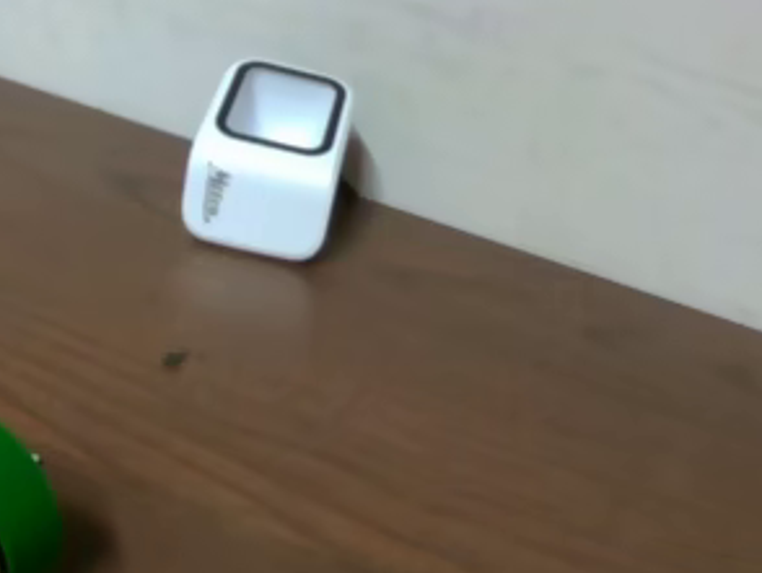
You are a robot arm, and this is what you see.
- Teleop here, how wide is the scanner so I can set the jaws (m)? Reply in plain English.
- Roughly 0.085 meters.
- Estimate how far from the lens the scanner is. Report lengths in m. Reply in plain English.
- 0.474 meters or so.
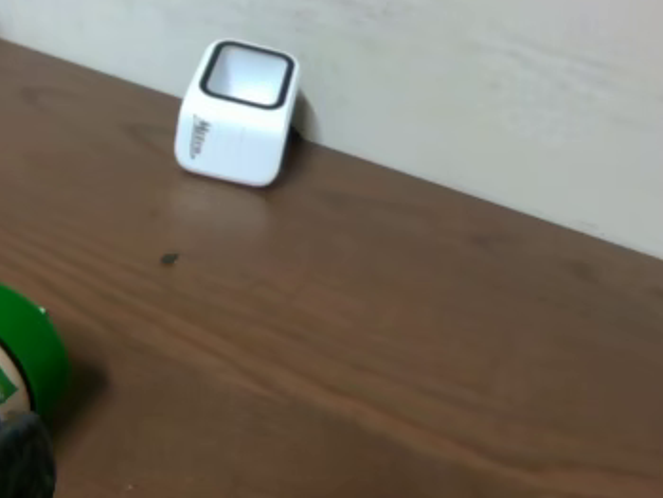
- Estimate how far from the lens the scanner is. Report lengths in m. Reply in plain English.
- 0.474 meters or so.
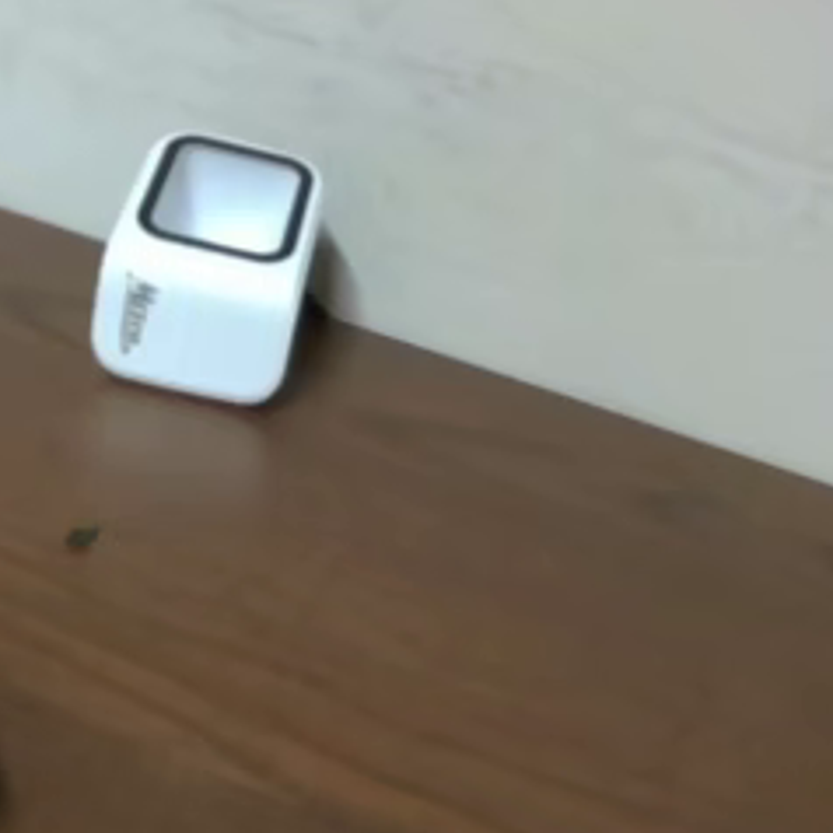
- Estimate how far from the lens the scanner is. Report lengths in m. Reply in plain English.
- 0.474 meters or so.
